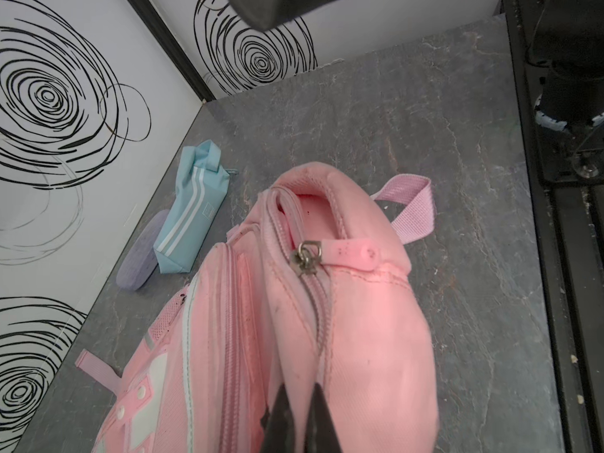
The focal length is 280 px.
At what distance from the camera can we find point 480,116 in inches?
15.71

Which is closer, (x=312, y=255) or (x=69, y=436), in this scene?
(x=312, y=255)

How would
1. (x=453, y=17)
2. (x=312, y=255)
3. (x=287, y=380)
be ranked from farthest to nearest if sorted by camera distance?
1. (x=453, y=17)
2. (x=312, y=255)
3. (x=287, y=380)

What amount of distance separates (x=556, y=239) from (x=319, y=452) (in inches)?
13.63

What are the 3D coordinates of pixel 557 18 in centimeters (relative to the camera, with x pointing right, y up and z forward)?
(22.2, 16.9, 25.0)

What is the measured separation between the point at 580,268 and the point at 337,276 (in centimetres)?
29.4

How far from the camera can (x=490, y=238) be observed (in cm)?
31.1

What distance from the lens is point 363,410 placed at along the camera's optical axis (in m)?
0.096

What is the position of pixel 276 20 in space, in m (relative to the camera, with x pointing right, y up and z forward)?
(-0.010, 0.071, 0.106)

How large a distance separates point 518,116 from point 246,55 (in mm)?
620

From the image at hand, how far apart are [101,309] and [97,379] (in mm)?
134

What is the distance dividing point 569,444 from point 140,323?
0.547 metres

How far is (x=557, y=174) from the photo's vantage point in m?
0.307

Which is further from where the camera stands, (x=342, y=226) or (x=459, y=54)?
(x=459, y=54)

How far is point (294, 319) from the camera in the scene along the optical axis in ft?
0.332

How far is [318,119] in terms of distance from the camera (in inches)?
21.55

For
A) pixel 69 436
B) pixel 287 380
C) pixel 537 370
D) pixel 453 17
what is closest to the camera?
pixel 287 380

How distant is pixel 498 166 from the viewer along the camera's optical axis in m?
0.350

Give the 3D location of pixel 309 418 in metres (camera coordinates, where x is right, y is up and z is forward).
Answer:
(0.002, -0.048, 0.073)

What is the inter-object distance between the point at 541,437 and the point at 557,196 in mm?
223

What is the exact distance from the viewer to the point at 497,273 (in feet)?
0.954

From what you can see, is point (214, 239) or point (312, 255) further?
point (214, 239)

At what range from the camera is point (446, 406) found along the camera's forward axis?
0.252 m
